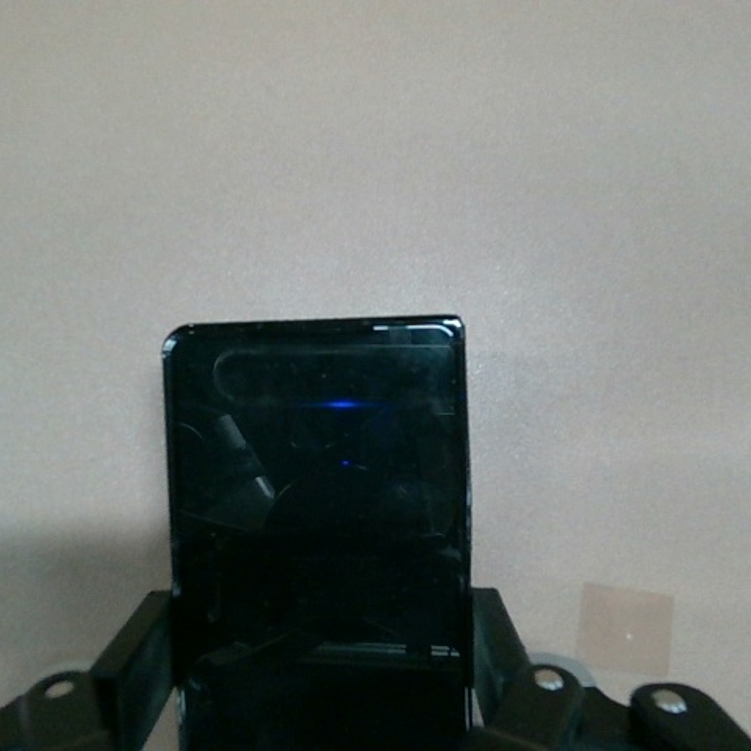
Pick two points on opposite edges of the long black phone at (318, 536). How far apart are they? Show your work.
Real size ≈ 7.0 cm
Edges: (172, 541), (468, 532)
Size in pixels = √((468 - 172)² + (541 - 532)²) = 296 px
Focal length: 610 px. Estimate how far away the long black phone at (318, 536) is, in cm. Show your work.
Depth = focal length · real size / size in pixels = 610 · 7.0 / 296 = 14.4 cm
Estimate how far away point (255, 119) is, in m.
0.18
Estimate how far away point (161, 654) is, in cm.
14.1
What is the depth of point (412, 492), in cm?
14.4
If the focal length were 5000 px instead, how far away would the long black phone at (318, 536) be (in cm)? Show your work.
Depth = focal length · real size / size in pixels = 5000 · 7.0 / 296 = 118.2 cm
